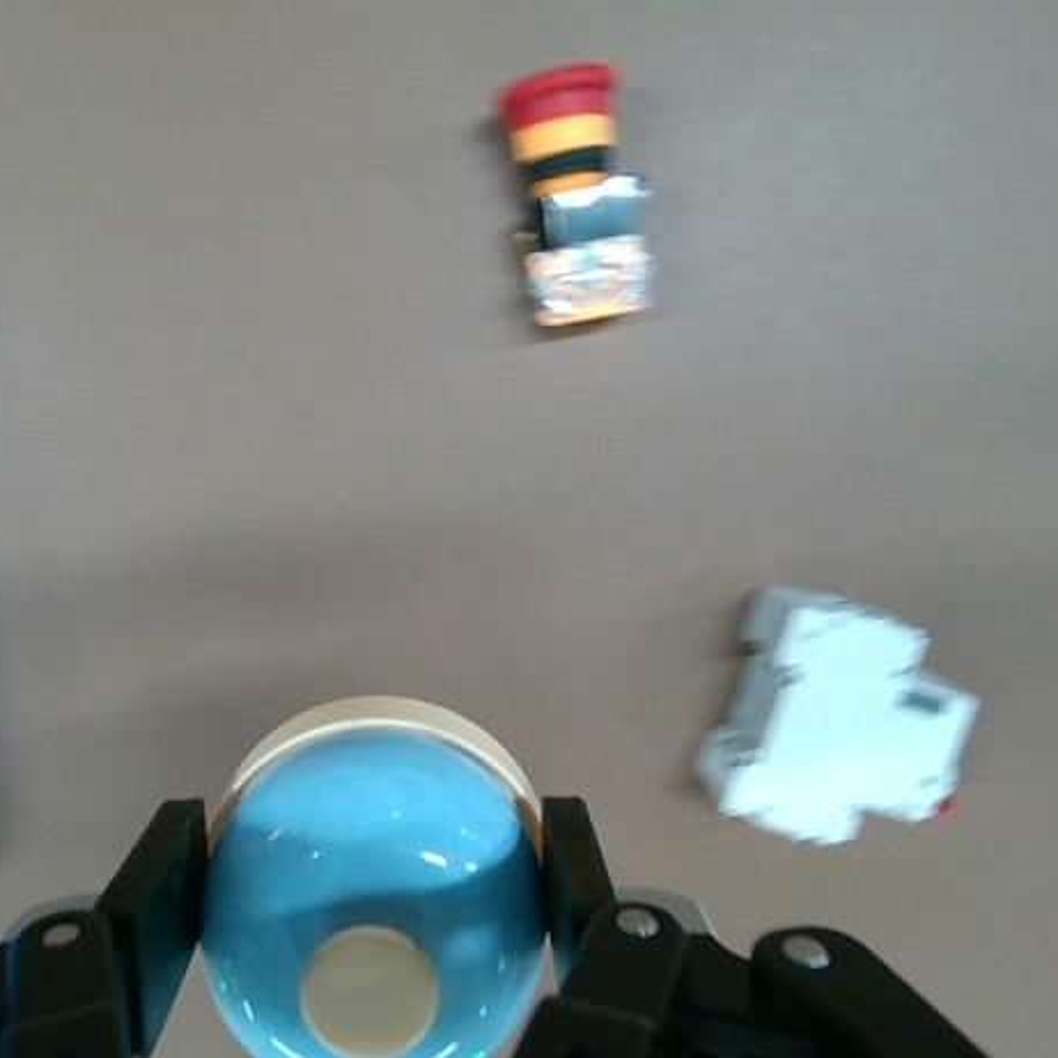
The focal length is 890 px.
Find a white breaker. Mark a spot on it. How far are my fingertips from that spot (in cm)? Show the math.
Where the fingertips would meet: at (371, 836), depth ≈ 16.4 cm
White breaker: at (831, 719), depth ≈ 29.0 cm
Ahead = object depth - fingertip depth = 29.0 - 16.4 = 12.6 cm
Right of the fingertips ≈ 14.3 cm
Down from the fingertips ≈ 0.8 cm
Total distance = sqrt(ahead^2 + right^2 + down^2) = sqrt(12.6^2 + 14.3^2 + 0.8^2) = 19.1 cm
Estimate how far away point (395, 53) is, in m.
0.300
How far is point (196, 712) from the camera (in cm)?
33.4
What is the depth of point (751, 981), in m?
0.107
